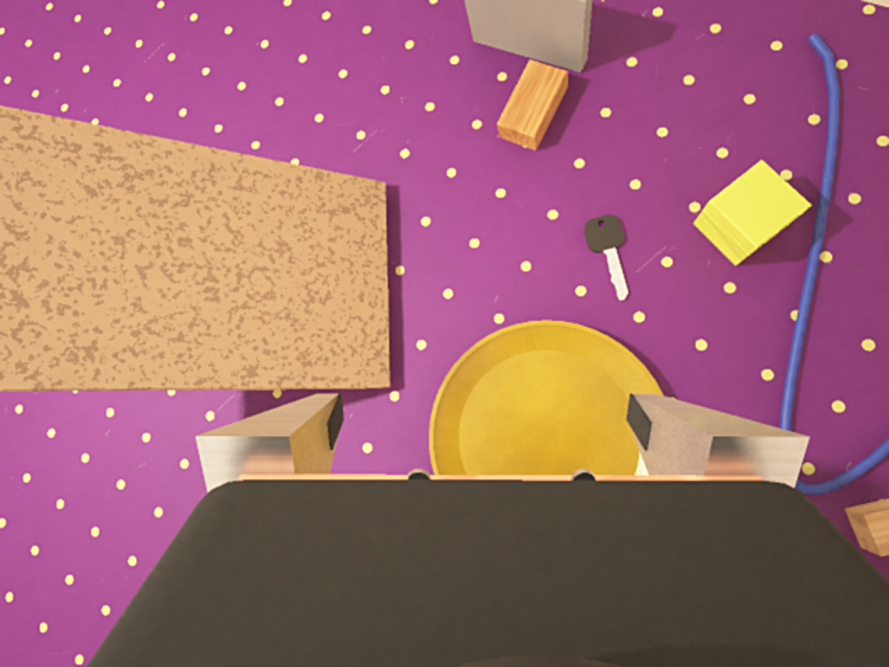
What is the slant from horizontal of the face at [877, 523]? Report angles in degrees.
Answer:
1
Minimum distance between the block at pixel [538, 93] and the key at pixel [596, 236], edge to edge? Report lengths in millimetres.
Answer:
58
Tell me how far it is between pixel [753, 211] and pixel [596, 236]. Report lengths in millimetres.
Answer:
80
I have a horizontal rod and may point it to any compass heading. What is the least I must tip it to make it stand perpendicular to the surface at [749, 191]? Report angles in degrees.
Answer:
90
